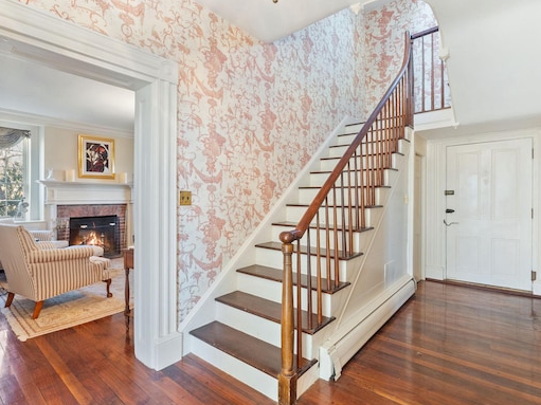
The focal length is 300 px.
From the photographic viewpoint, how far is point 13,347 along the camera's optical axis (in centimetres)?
225

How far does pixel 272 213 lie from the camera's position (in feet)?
9.80

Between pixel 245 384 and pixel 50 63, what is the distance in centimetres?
223

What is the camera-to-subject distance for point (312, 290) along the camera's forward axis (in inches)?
89.1

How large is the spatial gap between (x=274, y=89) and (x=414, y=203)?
7.75ft

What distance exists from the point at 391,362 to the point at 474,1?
2.56 metres

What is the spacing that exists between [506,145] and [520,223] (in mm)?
974

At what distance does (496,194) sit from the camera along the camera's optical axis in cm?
407

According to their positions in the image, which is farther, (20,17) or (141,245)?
(141,245)

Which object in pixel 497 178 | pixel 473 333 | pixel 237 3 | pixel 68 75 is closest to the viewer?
pixel 237 3

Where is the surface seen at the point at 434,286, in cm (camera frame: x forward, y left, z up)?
(414, -210, -108)

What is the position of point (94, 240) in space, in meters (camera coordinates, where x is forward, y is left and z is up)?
(5.58, 3.37, -0.73)

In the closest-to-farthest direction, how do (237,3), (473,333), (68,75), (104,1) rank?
(104,1), (237,3), (473,333), (68,75)

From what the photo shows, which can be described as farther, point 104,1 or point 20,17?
point 104,1

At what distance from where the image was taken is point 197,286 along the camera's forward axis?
2.28 m

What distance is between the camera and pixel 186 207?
2177 mm

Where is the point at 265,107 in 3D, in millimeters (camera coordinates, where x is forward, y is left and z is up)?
(2895, 62, 917)

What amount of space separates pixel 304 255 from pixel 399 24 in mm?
4428

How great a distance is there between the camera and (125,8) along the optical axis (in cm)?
177

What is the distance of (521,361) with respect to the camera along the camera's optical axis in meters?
2.27

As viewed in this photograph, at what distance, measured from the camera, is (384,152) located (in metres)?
3.18

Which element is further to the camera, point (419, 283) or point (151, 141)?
point (419, 283)

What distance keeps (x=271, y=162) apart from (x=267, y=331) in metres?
1.56
